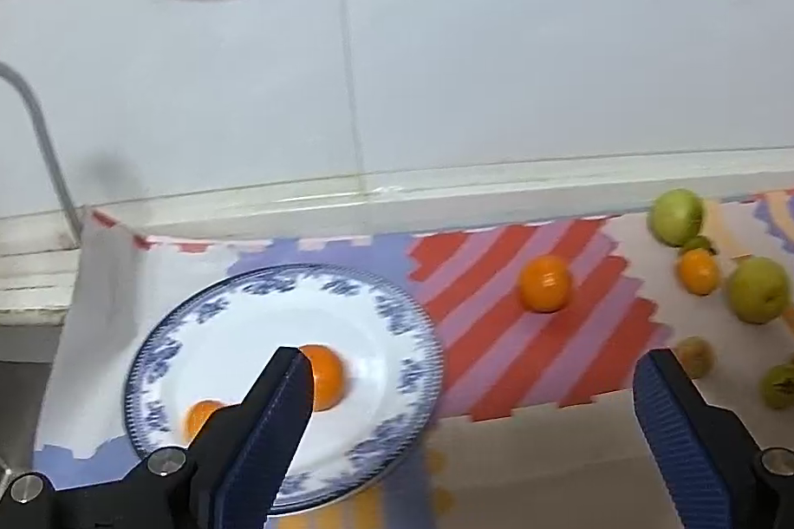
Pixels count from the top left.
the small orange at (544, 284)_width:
3.8 cm
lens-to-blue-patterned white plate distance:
34.3 cm
